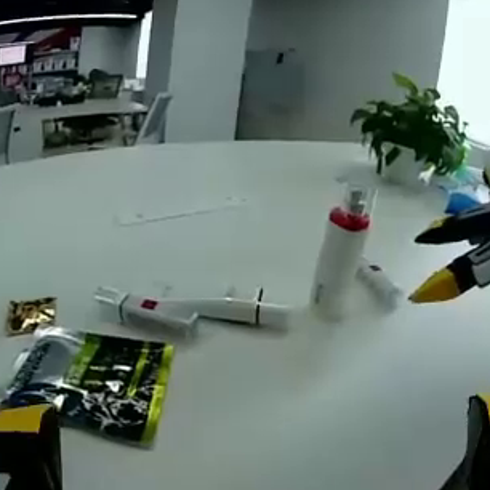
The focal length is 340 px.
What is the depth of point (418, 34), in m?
2.10
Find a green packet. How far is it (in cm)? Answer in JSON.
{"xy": [103, 383], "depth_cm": 26.7}
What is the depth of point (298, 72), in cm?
312.3
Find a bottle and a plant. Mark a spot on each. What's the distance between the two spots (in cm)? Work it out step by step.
Bottle: at (348, 224), depth ≈ 34.5 cm
Plant: at (423, 127), depth ≈ 92.3 cm
Gap across the image ≈ 53.8 cm
Depth gap = 92.3 - 34.5 = 57.8 cm
Total distance = √(gap across the image² + depth gap²) = √(53.8² + 57.8²) = 79.0 cm
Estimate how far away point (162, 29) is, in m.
2.52
